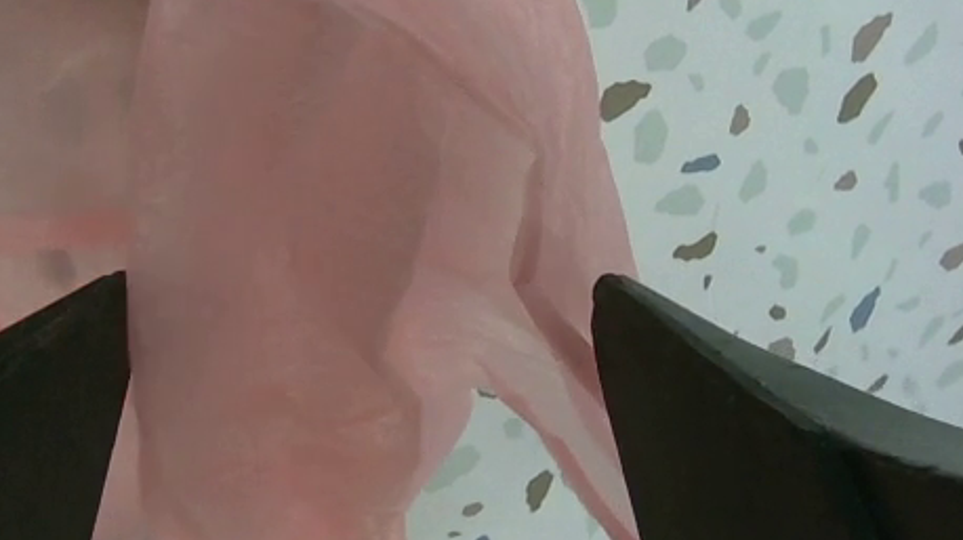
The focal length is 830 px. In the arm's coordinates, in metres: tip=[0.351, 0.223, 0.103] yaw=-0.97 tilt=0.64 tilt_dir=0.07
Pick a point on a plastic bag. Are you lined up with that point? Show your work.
Plastic bag: pixel (341, 171)
Going straight down, the gripper lands at: (362, 295)
Error right in the picture ≈ -0.004 m
Error up in the picture ≈ 0.023 m
Picture right, in the arm's axes = (cos(yaw), sin(yaw)) = (cos(-0.97), sin(-0.97)) = (0.565, -0.825)
Picture up, in the arm's axes = (-sin(yaw), cos(yaw)) = (0.825, 0.565)
Move = error right × picture right + error up × picture up = -0.004 × (0.565, -0.825) + 0.023 × (0.825, 0.565) = (0.017, 0.016) m
New position = tip + move = (0.351, 0.223) + (0.017, 0.016) = (0.368, 0.239) m
Length of the move = √(0.017² + 0.016²) = 0.023 m
Lined up (within 0.02 m)? 0.023 ≥ 0.02, so no
